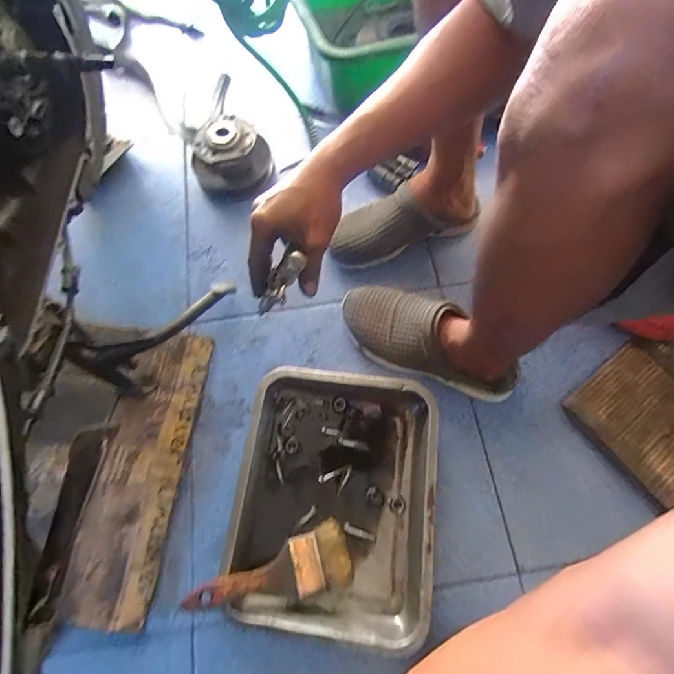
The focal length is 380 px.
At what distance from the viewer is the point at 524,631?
222 mm

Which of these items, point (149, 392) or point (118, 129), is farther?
point (118, 129)

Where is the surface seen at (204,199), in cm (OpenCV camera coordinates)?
(-23.4, -24.2, 67.8)

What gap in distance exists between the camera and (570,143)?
0.551 feet

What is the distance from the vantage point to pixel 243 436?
1.786 ft

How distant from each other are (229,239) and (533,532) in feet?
2.056

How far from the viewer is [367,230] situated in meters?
0.597

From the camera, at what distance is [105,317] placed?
59.6 centimetres

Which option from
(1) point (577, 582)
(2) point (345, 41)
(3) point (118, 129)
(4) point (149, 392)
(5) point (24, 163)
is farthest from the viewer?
(2) point (345, 41)

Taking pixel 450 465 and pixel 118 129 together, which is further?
pixel 118 129

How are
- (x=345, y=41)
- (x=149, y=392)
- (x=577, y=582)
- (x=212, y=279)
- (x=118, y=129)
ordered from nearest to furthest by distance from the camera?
1. (x=577, y=582)
2. (x=149, y=392)
3. (x=212, y=279)
4. (x=118, y=129)
5. (x=345, y=41)

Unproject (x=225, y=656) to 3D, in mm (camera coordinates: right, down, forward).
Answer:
(-132, 376, 453)

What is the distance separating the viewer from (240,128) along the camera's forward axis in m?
0.638

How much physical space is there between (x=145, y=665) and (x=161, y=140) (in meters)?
0.819

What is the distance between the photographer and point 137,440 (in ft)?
1.744

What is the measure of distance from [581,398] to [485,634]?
0.398 meters

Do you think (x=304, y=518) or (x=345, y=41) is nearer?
(x=304, y=518)

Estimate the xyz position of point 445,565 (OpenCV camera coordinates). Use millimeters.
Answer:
(138, 290, 488)

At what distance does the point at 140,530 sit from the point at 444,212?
617 millimetres

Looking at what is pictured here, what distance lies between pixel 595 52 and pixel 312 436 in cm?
46.9

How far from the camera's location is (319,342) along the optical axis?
59.0 centimetres

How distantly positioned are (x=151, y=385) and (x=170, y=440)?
0.298 feet

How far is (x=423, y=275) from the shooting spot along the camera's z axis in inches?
24.66
